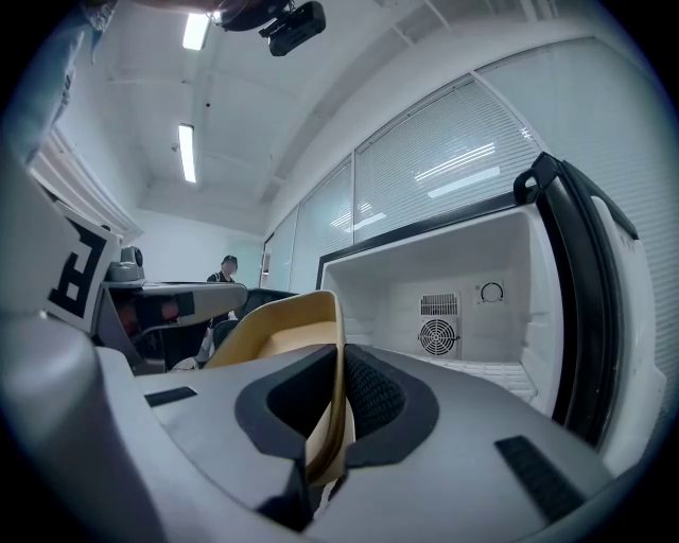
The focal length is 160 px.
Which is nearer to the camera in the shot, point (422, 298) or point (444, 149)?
point (422, 298)

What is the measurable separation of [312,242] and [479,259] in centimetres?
147.3

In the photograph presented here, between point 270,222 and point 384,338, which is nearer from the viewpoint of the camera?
point 384,338

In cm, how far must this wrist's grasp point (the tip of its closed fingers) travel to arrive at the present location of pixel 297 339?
7.9

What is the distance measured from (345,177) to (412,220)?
0.845 meters

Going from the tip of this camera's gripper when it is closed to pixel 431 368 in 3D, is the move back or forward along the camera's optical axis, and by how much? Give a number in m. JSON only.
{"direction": "back", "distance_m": 0.037}

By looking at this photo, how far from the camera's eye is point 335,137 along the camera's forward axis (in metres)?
1.564

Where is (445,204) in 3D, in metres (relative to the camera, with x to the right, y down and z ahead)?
(0.476, -0.291, 0.620)

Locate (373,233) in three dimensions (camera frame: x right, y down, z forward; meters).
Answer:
(0.207, -0.209, 0.940)

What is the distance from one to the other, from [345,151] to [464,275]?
1577mm

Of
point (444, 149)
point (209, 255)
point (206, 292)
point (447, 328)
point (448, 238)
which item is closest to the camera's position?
point (206, 292)

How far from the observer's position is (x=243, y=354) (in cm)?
14.7

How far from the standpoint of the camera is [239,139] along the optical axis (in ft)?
6.352

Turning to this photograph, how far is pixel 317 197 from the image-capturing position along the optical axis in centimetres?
167.1

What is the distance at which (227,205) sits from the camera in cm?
315.8

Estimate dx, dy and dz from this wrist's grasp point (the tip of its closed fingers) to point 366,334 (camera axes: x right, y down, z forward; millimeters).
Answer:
(80, 125, 303)

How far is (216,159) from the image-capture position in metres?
2.212

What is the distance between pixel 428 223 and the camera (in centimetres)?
20.2

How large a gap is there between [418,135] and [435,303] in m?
1.020

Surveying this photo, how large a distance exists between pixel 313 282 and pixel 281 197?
228.3cm

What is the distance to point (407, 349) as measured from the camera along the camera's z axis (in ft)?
1.199

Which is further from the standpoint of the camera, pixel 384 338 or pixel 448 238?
pixel 384 338

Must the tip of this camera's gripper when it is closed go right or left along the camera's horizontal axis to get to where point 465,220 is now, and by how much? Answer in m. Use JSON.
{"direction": "right", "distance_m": 0.159}

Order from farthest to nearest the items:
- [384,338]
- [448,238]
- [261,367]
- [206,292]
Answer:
1. [384,338]
2. [448,238]
3. [206,292]
4. [261,367]

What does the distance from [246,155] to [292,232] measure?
1.843 metres

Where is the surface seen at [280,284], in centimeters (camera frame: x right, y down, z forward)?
(-82.9, 22.9, 217.4)

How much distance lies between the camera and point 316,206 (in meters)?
1.650
